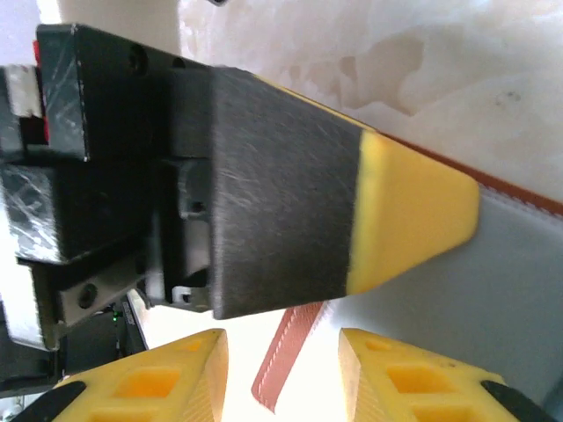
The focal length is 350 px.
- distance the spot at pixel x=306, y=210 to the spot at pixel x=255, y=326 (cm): 14
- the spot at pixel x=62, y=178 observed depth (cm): 6
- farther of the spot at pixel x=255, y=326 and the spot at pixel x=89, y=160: spot at pixel x=255, y=326
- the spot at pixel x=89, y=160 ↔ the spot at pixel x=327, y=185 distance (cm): 5
